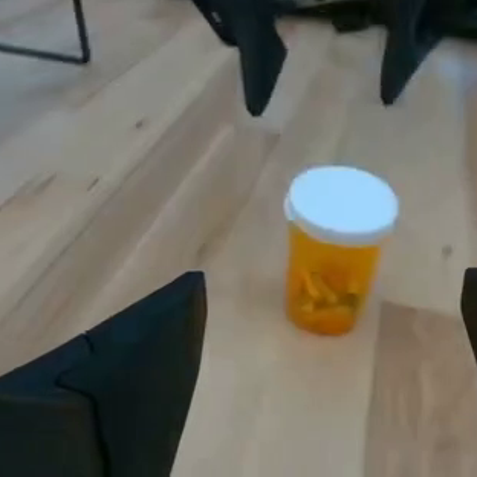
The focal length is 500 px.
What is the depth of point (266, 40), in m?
0.301
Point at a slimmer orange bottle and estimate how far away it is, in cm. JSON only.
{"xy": [341, 202], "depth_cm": 20.1}
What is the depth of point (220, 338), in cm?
22.4
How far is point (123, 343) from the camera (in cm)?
7.1
